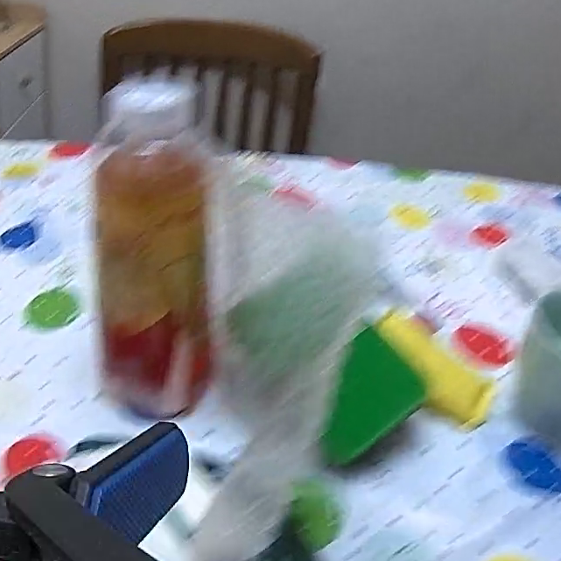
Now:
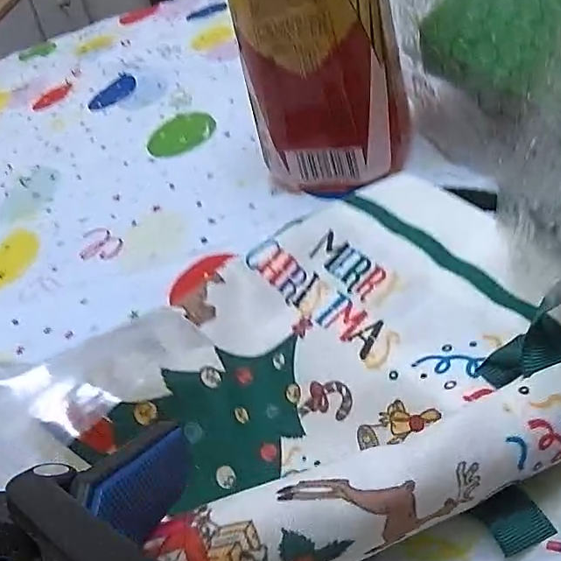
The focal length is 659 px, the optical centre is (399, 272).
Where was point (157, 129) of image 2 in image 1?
[37, 296]
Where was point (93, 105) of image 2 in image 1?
[0, 242]
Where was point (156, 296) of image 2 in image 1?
out of view
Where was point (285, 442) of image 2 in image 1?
out of view
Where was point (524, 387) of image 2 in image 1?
out of view
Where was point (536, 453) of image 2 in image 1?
out of view
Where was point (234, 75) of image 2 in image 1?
hidden
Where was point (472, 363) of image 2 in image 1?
out of view
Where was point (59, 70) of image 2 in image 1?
out of view
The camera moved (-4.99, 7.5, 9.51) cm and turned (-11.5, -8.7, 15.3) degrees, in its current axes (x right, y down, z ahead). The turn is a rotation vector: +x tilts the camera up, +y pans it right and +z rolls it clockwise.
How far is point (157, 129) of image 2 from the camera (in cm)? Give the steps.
Match in image 1: (37, 296)
Lens distortion: too large to triangulate
Depth ~ 37.6 cm
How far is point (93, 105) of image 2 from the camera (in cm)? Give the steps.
Match in image 1: (0, 242)
Lens distortion: too large to triangulate
Depth ~ 42.7 cm
